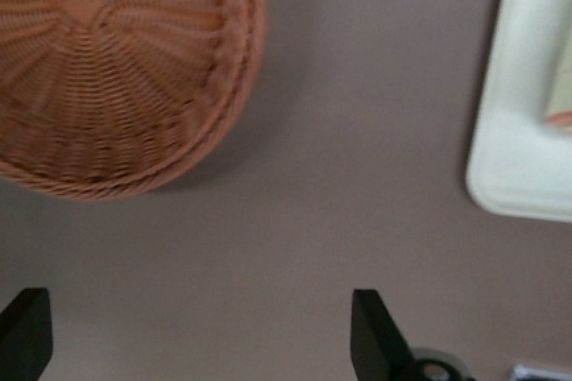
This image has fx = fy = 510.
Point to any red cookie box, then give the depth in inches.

Not in the image

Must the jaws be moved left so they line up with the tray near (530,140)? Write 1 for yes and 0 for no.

0

